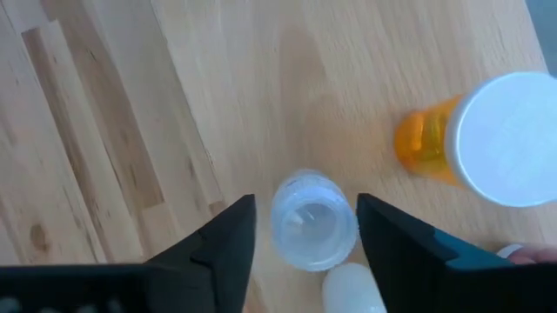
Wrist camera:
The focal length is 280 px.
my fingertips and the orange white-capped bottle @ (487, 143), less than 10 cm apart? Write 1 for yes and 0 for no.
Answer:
1
